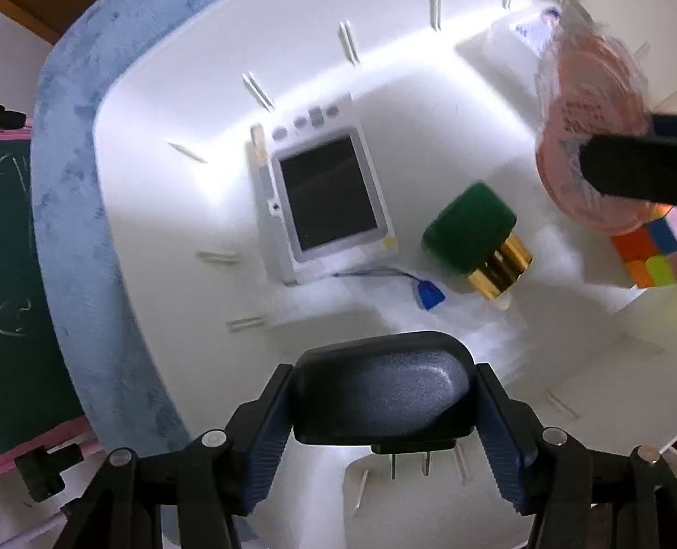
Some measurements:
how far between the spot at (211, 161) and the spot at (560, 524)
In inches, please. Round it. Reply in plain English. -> As the crow flies, the spot at (211, 161) to the spot at (560, 524) is 9 inches.
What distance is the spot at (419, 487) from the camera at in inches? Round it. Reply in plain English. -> The estimated depth of the spot at (419, 487) from the camera is 6 inches.
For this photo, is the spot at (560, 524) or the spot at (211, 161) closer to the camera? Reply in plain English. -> Looking at the spot at (560, 524) and the spot at (211, 161), the camera sits closer to the spot at (560, 524).
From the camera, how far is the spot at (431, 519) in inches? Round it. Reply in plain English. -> The depth at the spot at (431, 519) is 5 inches.
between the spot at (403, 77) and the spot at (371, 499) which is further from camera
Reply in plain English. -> From the camera's viewpoint, the farther of the spot at (403, 77) and the spot at (371, 499) is the spot at (403, 77).
